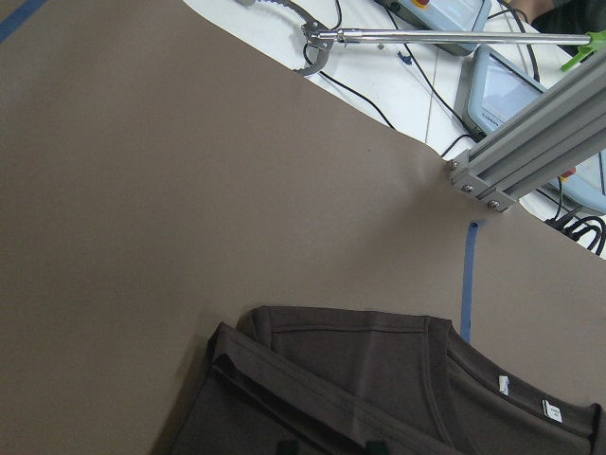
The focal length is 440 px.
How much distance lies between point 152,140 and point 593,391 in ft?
1.408

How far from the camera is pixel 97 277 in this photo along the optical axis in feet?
0.825

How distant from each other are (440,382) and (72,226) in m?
0.272

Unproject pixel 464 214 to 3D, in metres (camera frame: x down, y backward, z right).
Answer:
(-0.015, -0.417, 0.152)

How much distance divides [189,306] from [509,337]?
27.3cm

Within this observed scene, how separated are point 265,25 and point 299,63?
0.067m

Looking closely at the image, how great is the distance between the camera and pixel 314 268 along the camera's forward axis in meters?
0.319

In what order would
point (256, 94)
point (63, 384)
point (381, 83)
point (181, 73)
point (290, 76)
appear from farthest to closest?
point (381, 83)
point (290, 76)
point (256, 94)
point (181, 73)
point (63, 384)

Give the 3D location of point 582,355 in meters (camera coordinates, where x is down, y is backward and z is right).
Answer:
(0.117, -0.409, 0.260)

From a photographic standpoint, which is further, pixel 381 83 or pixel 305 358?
pixel 381 83

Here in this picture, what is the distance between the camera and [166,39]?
0.350 metres

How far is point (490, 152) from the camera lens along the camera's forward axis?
38.8 cm

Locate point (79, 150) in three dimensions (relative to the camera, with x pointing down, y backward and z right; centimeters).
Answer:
(-5.1, -27.9, -14.2)

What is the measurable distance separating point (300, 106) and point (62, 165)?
7.78 inches

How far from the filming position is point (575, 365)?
39.8 cm

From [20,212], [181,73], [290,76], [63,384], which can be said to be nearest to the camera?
[63,384]

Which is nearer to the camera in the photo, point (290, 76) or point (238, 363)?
point (238, 363)

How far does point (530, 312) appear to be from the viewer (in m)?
0.403

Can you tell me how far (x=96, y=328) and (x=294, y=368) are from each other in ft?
0.392

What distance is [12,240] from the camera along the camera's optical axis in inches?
9.46

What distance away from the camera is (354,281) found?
0.331 meters

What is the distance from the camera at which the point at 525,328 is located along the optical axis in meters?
0.391

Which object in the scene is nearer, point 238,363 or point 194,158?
point 238,363
